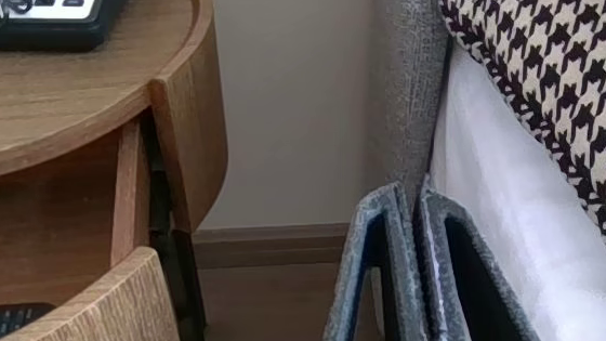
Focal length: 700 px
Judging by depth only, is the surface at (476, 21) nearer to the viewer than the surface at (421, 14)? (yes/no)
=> yes
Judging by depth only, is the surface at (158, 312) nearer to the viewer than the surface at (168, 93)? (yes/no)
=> yes
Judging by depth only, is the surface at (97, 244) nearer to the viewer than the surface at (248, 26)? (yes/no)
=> yes
